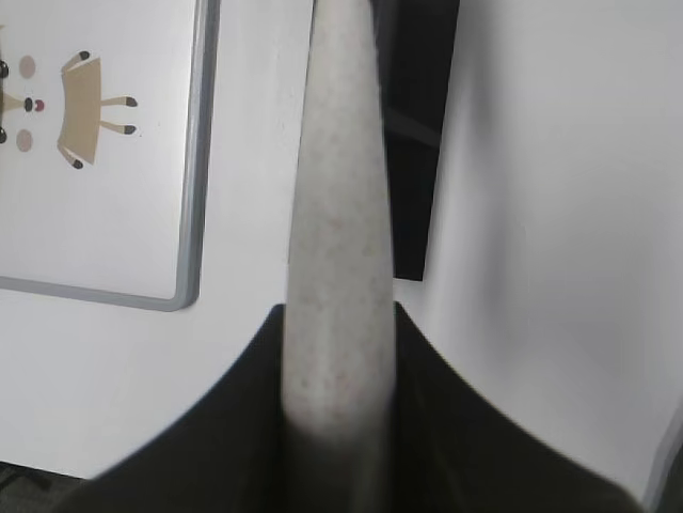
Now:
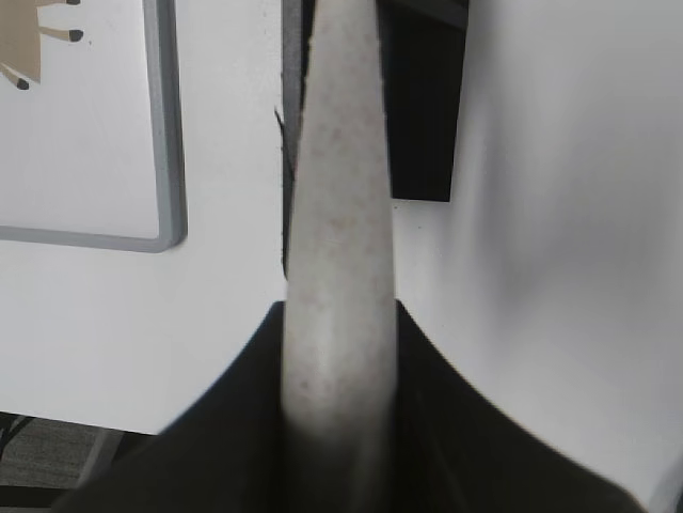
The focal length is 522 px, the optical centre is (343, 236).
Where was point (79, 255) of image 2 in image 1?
[99, 312]
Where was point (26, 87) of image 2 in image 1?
[80, 166]
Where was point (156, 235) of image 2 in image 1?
[171, 296]
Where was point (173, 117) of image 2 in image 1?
[199, 198]
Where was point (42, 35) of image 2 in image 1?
[101, 127]
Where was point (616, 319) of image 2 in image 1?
[563, 390]
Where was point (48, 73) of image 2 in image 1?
[101, 157]
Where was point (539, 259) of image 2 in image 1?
[498, 333]
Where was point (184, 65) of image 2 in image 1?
[214, 158]
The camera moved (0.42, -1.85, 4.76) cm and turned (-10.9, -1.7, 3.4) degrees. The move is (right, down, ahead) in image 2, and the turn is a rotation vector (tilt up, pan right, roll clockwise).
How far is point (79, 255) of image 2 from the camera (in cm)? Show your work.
Same point in image 1: (99, 312)
Lens distortion: small
With the camera's turn undone = (99, 312) rotated by (10.9, 1.7, -3.4) degrees = (122, 225)
Disparity in x = 122 - 79 = 43 px
Pixels from centre = 122 - 343 = -221 px
Depth = (focal length · move right - pixels from centre · move ahead) / disparity = (522 · 0.42 - (-221) · 4.76) / 43 = (219.24 - (-1051.96)) / 43 = 1271.2 / 43 = 29.6 cm
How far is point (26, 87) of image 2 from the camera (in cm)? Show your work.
Same point in image 1: (80, 166)
Lens distortion: small
With the camera's turn undone = (80, 166) rotated by (10.9, 1.7, -3.4) degrees = (82, 79)
Disparity in x = 82 - 26 = 56 px
Pixels from centre = 82 - 343 = -261 px
Depth = (focal length · move right - pixels from centre · move ahead) / disparity = (522 · 0.42 - (-261) · 4.76) / 56 = (219.24 - (-1242.36)) / 56 = 1461.6 / 56 = 26.1 cm
